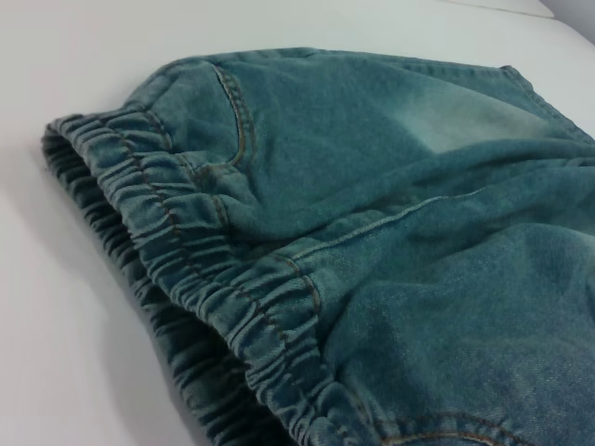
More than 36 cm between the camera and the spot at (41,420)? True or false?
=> False
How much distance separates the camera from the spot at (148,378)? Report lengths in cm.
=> Approx. 20.2 cm
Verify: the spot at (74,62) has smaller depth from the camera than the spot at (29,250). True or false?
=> False
